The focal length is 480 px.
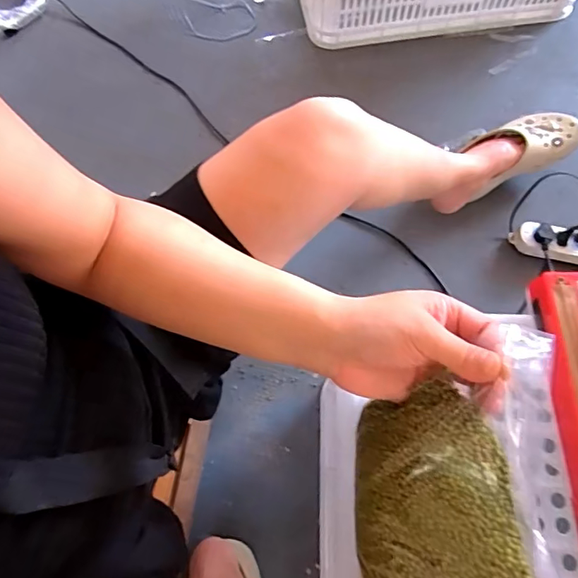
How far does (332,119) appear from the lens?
1.483 ft

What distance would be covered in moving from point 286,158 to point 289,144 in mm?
14

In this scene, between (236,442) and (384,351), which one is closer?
(384,351)

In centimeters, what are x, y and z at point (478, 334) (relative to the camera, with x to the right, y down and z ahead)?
(12.7, 2.8, 32.3)

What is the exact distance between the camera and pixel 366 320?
321 mm

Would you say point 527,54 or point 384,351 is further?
point 527,54

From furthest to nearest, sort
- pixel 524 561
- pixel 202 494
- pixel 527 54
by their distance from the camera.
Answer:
pixel 527 54
pixel 202 494
pixel 524 561

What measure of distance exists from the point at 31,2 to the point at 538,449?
134.6 centimetres

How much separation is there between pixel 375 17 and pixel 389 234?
507 mm

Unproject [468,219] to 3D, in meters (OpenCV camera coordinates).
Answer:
(0.335, -0.132, 0.876)

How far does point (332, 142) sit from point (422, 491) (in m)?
0.30

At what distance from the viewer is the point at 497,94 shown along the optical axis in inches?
38.95

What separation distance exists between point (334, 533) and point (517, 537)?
0.41 m

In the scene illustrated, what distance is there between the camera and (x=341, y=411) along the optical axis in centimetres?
75.2

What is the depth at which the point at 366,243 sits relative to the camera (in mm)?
874

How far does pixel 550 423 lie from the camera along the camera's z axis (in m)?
0.45

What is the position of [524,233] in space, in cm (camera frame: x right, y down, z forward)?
(41.1, -10.0, 82.5)

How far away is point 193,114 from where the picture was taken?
3.228 feet

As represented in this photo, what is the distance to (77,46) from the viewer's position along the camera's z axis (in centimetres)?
108.6

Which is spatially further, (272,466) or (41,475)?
(272,466)

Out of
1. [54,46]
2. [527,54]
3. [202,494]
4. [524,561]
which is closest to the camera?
[524,561]

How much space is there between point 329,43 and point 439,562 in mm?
1024

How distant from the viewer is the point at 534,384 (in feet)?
1.51
